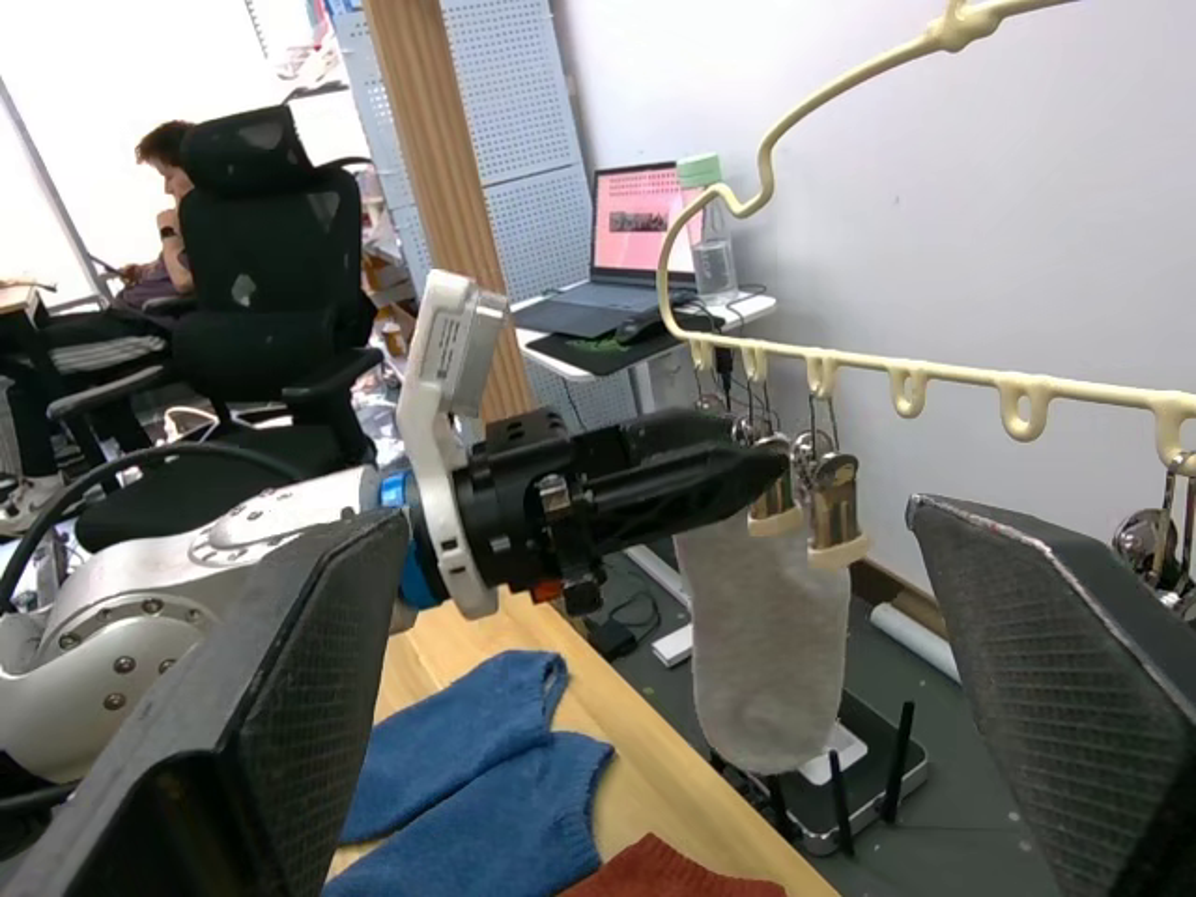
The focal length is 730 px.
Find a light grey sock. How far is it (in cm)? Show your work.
Location: (770, 615)
Endpoints: (693, 652), (845, 632)
Span in pixels = √((845 - 693)² + (652 - 632)²) = 153 px
True span ≈ 7.8 cm
Distance from the camera = focal length × true span / span in pixels = 730 × 7.8 / 153 = 37.2 cm
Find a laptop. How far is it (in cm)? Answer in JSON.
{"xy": [638, 200], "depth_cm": 144.7}
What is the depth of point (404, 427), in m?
0.251
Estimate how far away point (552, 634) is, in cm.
53.7
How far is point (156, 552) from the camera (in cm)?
25.5
